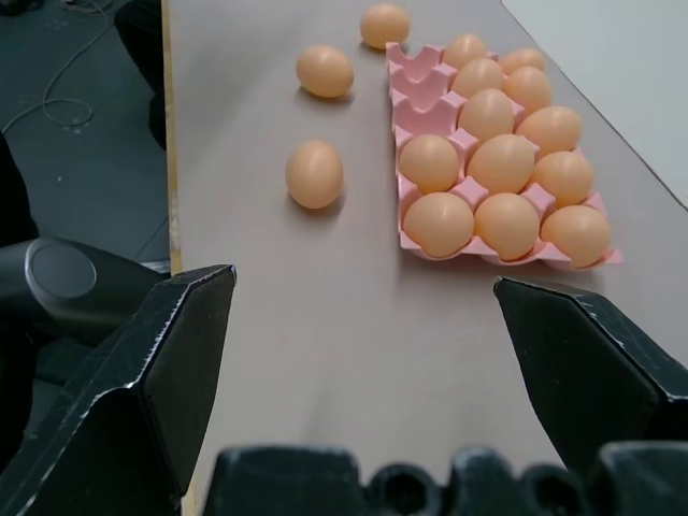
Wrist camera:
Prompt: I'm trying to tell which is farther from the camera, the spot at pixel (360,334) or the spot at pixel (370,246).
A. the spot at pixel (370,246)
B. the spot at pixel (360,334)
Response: A

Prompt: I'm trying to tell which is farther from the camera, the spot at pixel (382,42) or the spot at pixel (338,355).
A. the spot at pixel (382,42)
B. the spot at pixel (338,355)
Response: A

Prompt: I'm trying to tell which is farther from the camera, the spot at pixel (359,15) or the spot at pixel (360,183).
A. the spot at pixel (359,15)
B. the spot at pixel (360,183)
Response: A

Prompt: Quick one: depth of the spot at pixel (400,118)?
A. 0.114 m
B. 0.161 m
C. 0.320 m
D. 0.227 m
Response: C

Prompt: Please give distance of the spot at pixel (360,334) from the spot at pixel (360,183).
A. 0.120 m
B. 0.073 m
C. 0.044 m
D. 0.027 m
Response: A

